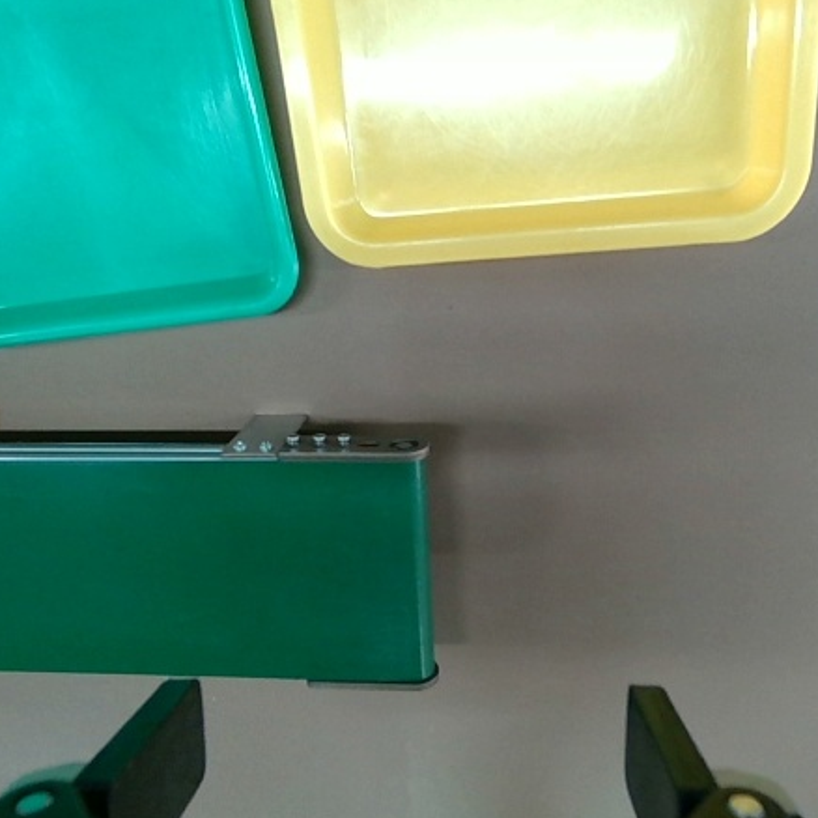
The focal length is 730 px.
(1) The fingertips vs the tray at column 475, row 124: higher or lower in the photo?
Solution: Lower
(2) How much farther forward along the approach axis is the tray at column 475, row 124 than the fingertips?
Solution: 10.0 inches
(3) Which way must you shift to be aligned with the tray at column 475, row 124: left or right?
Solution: Right
